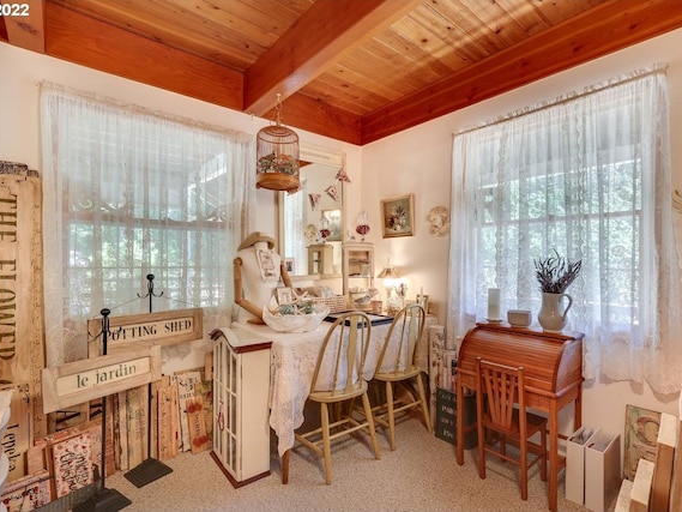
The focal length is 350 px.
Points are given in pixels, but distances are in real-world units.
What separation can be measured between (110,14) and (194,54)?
53 cm

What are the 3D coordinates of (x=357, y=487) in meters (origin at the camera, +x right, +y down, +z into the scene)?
(0.10, 1.32, 2.02)

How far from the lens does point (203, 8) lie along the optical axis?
209cm

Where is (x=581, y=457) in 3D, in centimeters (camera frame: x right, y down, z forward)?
(128, 107, 182)

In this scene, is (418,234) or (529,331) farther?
(418,234)

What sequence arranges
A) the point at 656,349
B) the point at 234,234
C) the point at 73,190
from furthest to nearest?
the point at 234,234, the point at 73,190, the point at 656,349

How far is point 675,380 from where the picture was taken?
1761mm

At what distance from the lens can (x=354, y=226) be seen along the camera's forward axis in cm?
355

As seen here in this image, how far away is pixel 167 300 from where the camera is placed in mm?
2409

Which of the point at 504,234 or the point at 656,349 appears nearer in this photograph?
the point at 656,349

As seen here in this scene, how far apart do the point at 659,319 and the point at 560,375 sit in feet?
1.97

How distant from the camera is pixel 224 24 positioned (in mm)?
2231

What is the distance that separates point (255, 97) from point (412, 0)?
1465mm

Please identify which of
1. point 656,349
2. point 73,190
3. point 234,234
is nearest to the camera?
point 656,349

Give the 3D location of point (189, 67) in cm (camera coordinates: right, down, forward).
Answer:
(-107, -135, 258)

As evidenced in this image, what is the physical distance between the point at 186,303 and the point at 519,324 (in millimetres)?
2190

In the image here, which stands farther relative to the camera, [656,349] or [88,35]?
[88,35]

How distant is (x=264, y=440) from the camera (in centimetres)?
210

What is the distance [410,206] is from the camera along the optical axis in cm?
315

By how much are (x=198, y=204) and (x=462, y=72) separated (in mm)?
2250

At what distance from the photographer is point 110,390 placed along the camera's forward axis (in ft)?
6.21

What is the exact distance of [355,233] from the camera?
11.6 ft

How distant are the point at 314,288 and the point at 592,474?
209 cm
